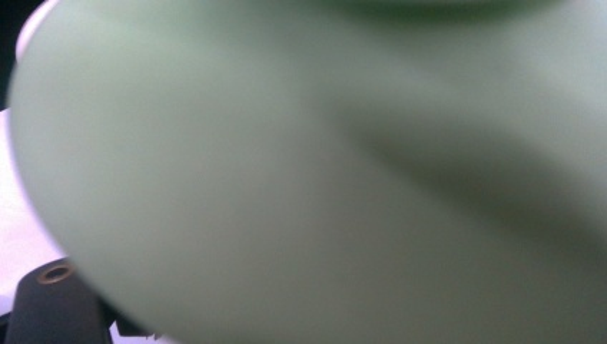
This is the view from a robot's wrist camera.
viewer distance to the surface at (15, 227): 24.4 cm
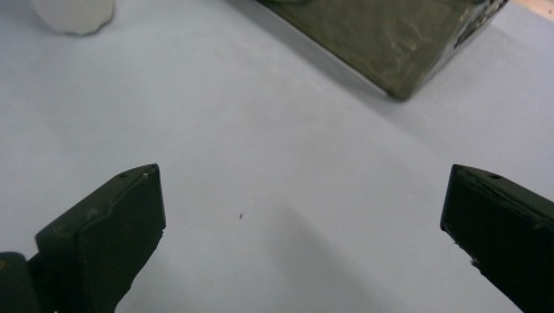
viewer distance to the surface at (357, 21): 18.3 cm
